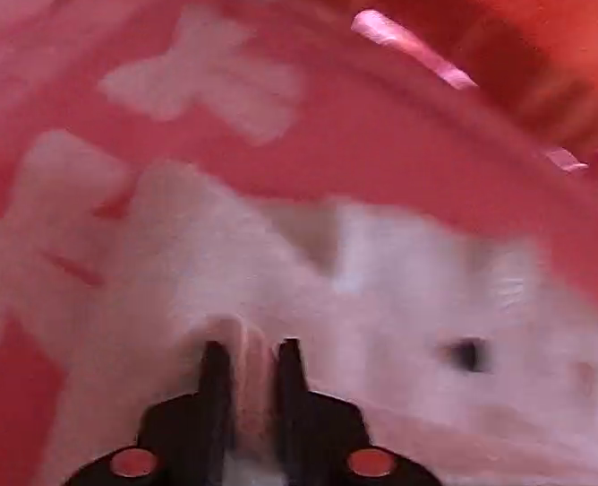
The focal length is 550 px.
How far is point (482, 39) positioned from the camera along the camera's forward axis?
1.087 feet

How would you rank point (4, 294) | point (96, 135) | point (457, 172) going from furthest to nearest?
point (457, 172), point (96, 135), point (4, 294)

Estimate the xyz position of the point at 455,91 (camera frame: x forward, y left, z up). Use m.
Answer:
(0.342, -0.105, 0.099)

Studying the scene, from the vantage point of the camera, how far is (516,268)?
0.869ft

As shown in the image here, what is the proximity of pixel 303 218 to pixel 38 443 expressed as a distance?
13.1 cm

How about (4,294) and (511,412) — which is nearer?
(4,294)

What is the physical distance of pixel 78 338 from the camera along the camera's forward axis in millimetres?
158

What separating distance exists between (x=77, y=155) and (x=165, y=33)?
10.3cm

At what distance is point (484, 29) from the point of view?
1.065 feet

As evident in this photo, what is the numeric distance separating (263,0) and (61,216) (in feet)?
0.660

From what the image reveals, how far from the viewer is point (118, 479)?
0.240 ft

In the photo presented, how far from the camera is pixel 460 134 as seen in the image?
332 mm

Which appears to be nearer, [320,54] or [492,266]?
[492,266]

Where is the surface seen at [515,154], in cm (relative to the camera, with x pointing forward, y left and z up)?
(34.6, -14.8, 5.8)

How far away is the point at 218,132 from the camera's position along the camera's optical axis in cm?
24.0

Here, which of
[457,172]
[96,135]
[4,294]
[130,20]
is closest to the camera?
[4,294]

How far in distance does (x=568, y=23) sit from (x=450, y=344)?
223 mm

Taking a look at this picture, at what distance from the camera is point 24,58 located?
21.1 cm

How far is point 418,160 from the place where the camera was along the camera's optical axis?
0.296 metres

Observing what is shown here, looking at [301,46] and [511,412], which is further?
[301,46]

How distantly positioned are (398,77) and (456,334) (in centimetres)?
17.1

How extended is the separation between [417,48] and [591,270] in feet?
0.623

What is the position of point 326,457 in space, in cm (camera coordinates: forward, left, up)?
(8.6, -0.5, -3.6)
